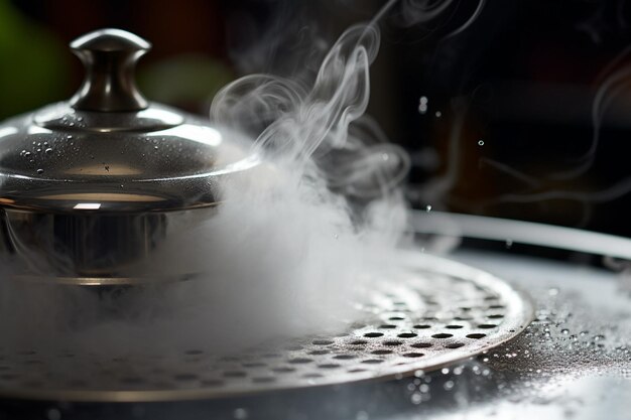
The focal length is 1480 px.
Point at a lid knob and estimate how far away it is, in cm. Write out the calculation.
Pixel: (109, 71)
Edges: (108, 111), (111, 29)
Apparent size = sqrt((111 - 108)^2 + (111 - 29)^2) = 82 px
True size ≈ 3.9 cm
Distance = focal length * true size / apparent size = 1480 * 3.9 / 82 = 70.4 cm
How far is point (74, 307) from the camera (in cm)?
66.6
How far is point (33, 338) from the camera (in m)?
0.666
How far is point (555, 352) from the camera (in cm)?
67.6
